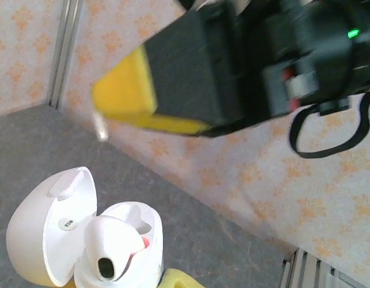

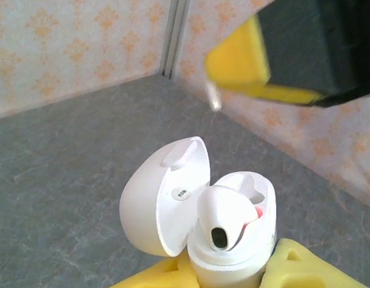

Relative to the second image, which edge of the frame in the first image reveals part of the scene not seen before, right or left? right
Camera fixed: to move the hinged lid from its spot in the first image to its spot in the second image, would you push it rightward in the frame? yes
